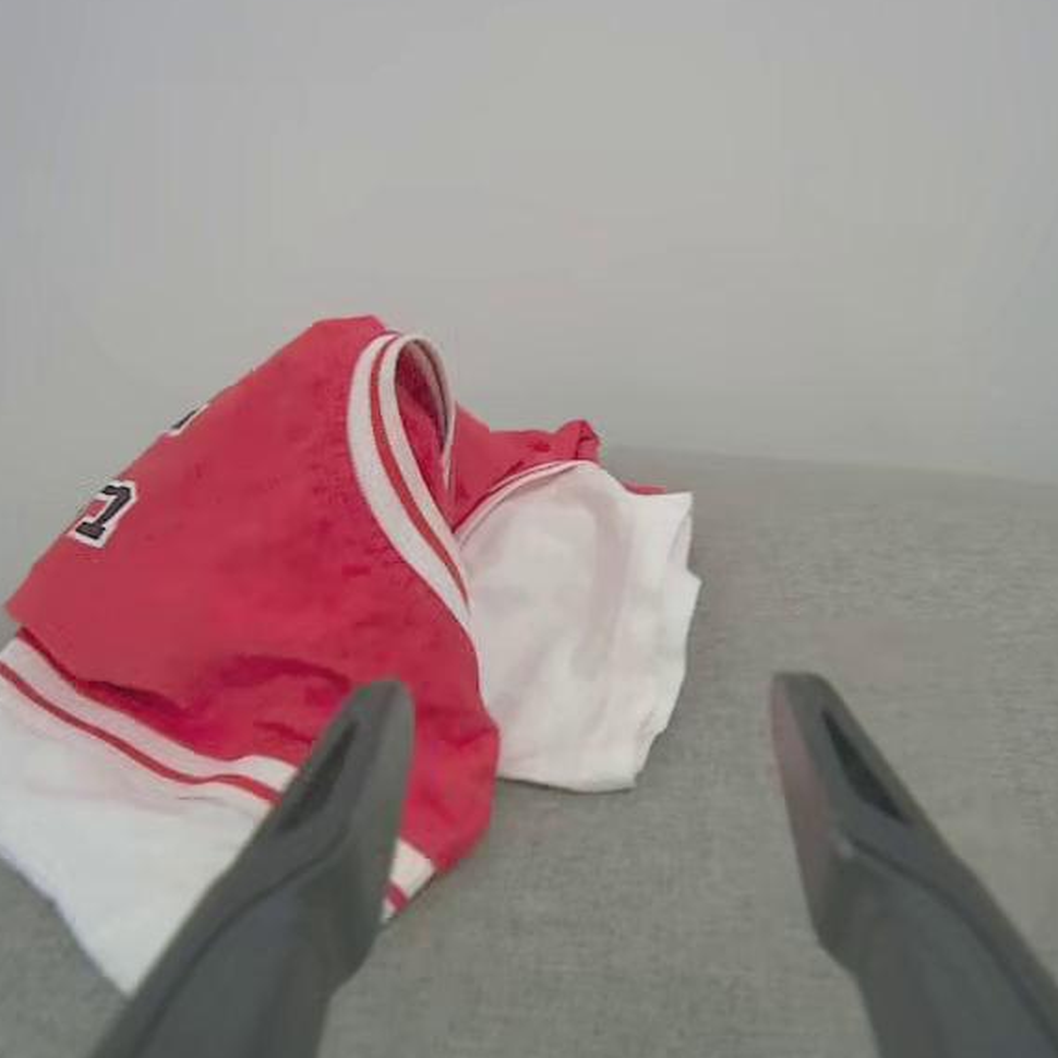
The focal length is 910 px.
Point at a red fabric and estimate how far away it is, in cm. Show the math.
Pixel: (242, 599)
Edge pixels: (225, 758), (424, 349)
Apparent span = √((424 − 225)² + (758 − 349)²) = 455 px
True span ≈ 12.4 cm
Depth = focal length × true span / apparent span = 910 × 12.4 / 455 = 24.8 cm
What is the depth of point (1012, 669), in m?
0.294
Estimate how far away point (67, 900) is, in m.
0.223
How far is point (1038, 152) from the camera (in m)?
0.544
